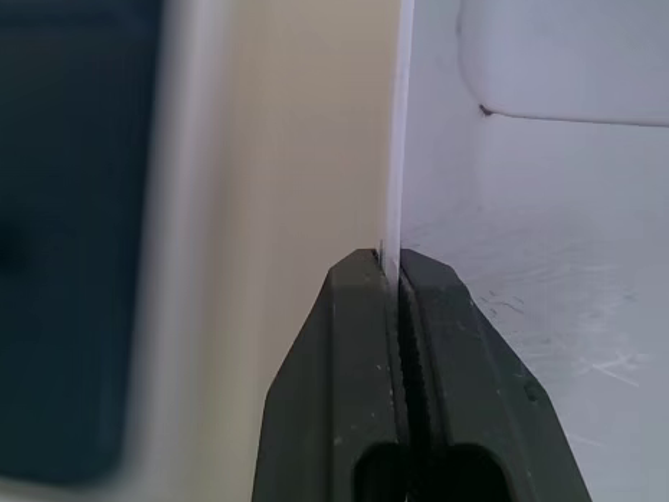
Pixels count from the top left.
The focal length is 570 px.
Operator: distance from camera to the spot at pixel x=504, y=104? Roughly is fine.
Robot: About 4in.
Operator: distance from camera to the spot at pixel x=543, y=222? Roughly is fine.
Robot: About 4in.
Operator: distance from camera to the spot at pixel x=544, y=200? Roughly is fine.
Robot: About 4in.
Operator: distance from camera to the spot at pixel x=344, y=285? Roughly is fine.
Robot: About 3in.
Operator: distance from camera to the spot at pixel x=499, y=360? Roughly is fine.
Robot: About 3in.
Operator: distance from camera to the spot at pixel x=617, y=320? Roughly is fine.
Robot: About 4in.
